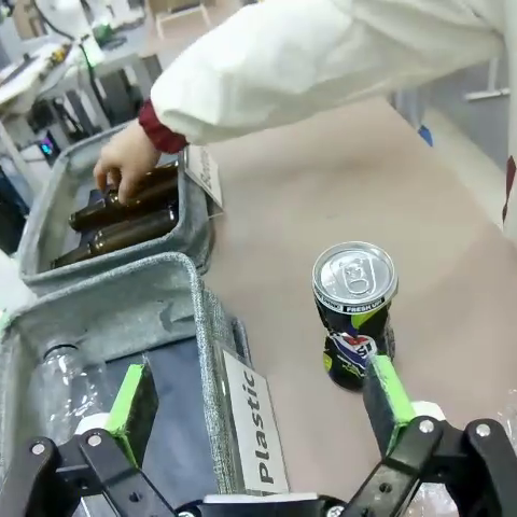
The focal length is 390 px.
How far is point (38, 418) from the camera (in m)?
0.333
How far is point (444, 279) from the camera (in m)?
0.367
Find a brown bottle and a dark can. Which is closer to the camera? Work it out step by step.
Brown bottle: pixel (124, 234), depth ~ 43.7 cm
Dark can: pixel (353, 275), depth ~ 24.4 cm
Comparison: 24.4 < 43.7
Closer to the camera: dark can
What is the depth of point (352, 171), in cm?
50.5
